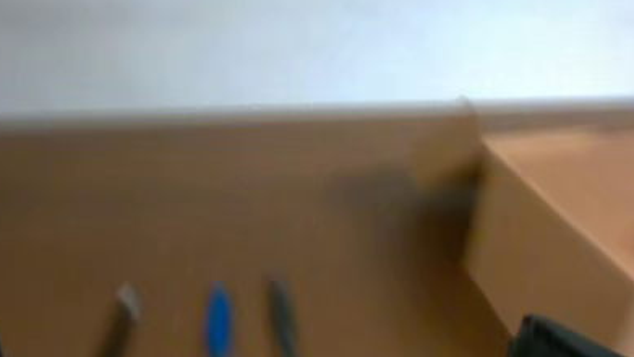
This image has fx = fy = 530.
How long would a straight line from the point at (211, 120) to the point at (531, 20) be?
(A) 379 millimetres
(B) 236 millimetres
A
Between the point at (177, 198) and the point at (162, 77), what's closest to the camera?
(A) the point at (177, 198)
(B) the point at (162, 77)
A
I'm trying to figure out if the point at (354, 184) or the point at (307, 41) is closer to the camera. Which?
(A) the point at (307, 41)
(B) the point at (354, 184)
B
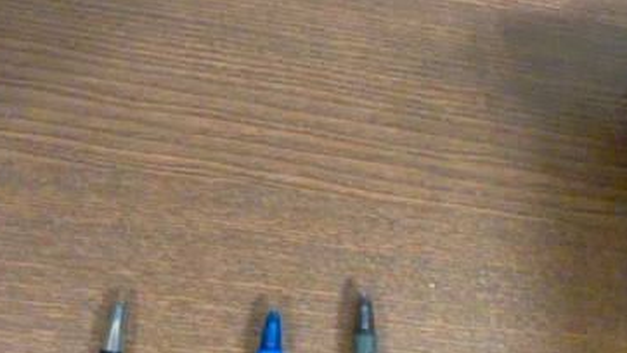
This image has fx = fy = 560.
How long would a straight line from the point at (440, 146) to the point at (420, 90) be?
(A) 13 millimetres
(B) 6 millimetres
(C) 29 millimetres
C
